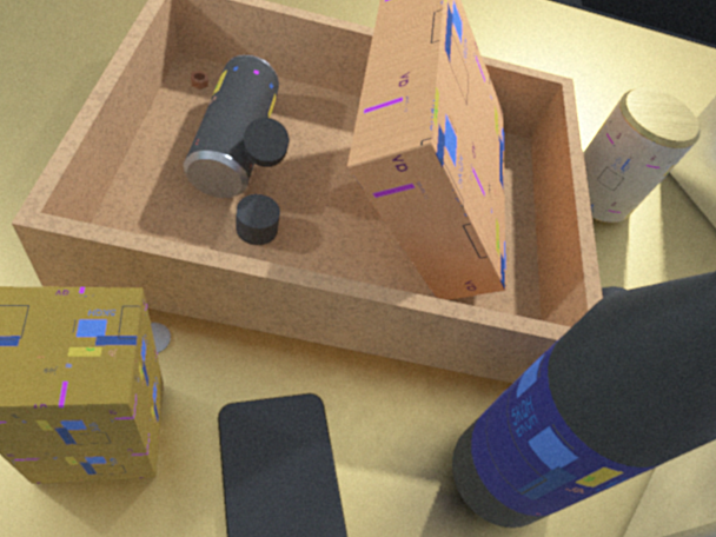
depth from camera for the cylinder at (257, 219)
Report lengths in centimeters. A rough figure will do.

47 centimeters

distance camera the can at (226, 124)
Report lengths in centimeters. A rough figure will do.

48 centimeters

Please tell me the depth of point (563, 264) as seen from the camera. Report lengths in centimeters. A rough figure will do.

47 centimeters

